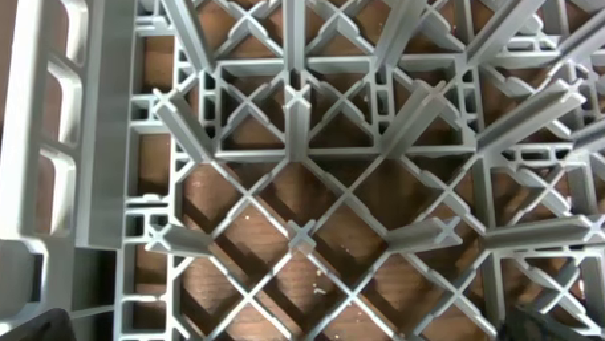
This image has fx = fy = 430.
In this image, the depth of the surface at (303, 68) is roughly 24.9 cm.
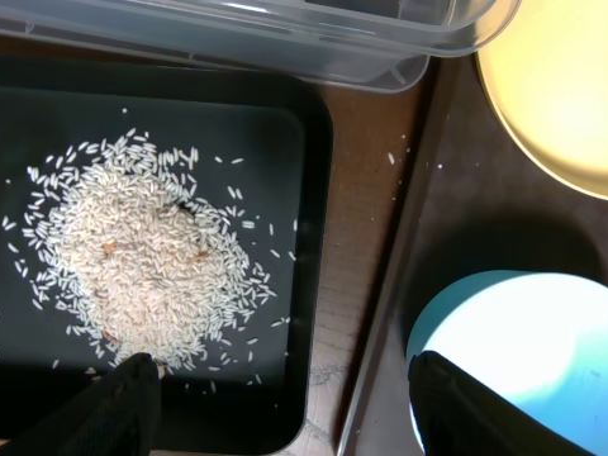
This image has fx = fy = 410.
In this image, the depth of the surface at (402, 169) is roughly 22.9 cm.
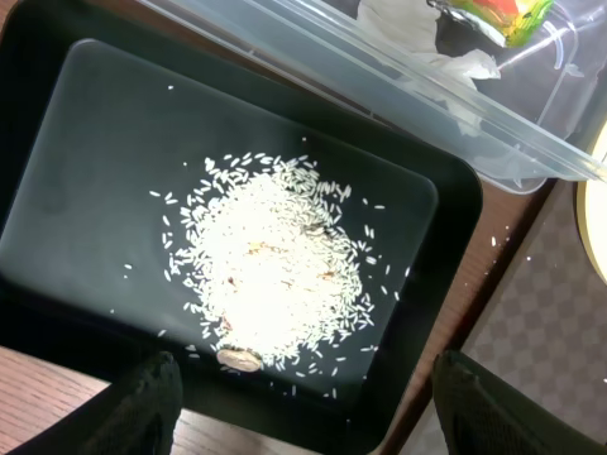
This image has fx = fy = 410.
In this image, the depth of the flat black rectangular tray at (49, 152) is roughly 24.9 cm.
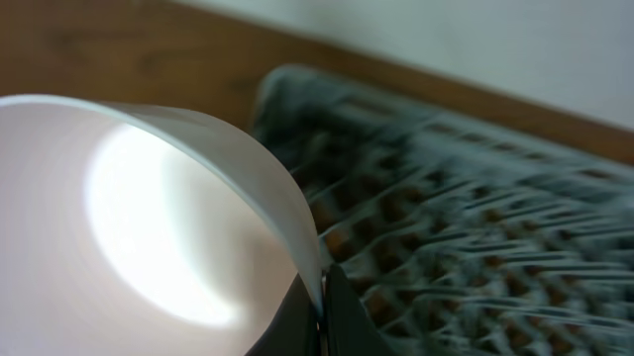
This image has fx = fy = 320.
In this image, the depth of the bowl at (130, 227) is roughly 13.3 cm.
